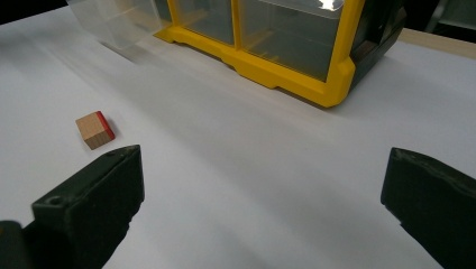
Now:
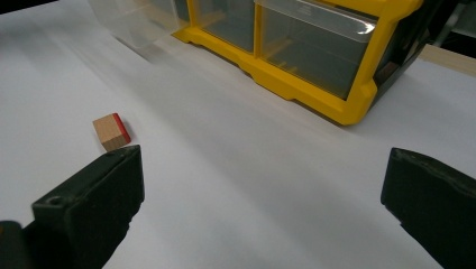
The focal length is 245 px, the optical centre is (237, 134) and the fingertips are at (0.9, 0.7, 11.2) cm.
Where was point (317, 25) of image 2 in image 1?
[289, 7]
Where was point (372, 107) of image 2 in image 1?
[353, 87]
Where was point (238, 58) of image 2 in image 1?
[220, 52]
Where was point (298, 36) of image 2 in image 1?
[278, 27]
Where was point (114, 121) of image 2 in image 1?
[97, 118]
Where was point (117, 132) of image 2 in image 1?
[99, 129]
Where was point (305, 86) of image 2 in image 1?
[287, 73]
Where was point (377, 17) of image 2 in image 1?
out of view
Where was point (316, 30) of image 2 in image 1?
[295, 20]
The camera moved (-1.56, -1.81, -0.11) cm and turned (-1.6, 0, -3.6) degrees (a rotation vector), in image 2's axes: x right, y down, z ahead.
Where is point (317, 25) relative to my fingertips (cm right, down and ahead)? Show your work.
In image 1: (289, 7)
Lens distortion: small
Without the rotation = (289, 7) rotated by (1.6, 0, 3.6) degrees = (298, 2)
Parallax in y = 2 - 25 = -23 px
Pixels from centre = 2 - 134 = -132 px
Depth = (focal length × move down - pixels from centre × move ahead) / parallax = (245 × (-1.81) - (-132) × (-0.11)) / (-23) = (-443.45 - 14.52) / (-23) = -457.97 / (-23) = 19.9 cm
Right of the camera = (x - centre x) × depth / focal length = (317 - 237) × 19.9 / 245 = 6.5 cm
Down from the camera = (y - centre y) × depth / focal length = (25 - 134) × 19.9 / 245 = -8.9 cm
Offset = (right, down, depth) - fingertips = (6.5, -8.9, 19.9) - (0.9, 0.7, 11.2) = (5.6, -9.6, 8.7) cm
Between the fingers? no
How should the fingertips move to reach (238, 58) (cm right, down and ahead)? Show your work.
In image 1: (220, 52)
Lens distortion: small
Without the rotation = (220, 52) rotated by (1.6, 0, 3.6) degrees = (225, 43)
Parallax in y = 43 - 58 = -15 px
Pixels from centre = 43 - 134 = -91 px
Depth = (focal length × move down - pixels from centre × move ahead) / parallax = (245 × (-1.81) - (-91) × (-0.11)) / (-15) = (-443.45 - 10.01) / (-15) = -453.46 / (-15) = 30.2 cm
Right of the camera = (x - centre x) × depth / focal length = (238 - 237) × 30.2 / 245 = 0.1 cm
Down from the camera = (y - centre y) × depth / focal length = (58 - 134) × 30.2 / 245 = -9.4 cm
Offset = (right, down, depth) - fingertips = (0.1, -9.4, 30.2) - (0.9, 0.7, 11.2) = (-0.8, -10.1, 19.0) cm
Between the fingers? no
